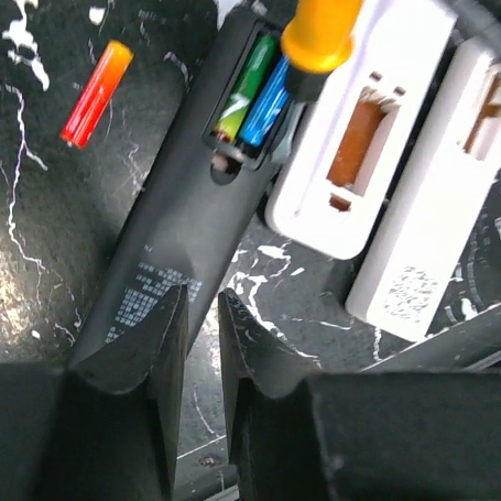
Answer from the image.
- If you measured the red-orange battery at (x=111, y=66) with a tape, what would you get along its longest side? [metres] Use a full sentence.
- Taking its longest dimension, the red-orange battery at (x=111, y=66) measures about 0.044 metres.
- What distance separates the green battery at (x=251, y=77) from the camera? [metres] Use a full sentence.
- The green battery at (x=251, y=77) has a depth from the camera of 0.170 metres.
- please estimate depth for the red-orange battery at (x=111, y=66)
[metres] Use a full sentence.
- The distance from the camera to the red-orange battery at (x=111, y=66) comes out to 0.166 metres.
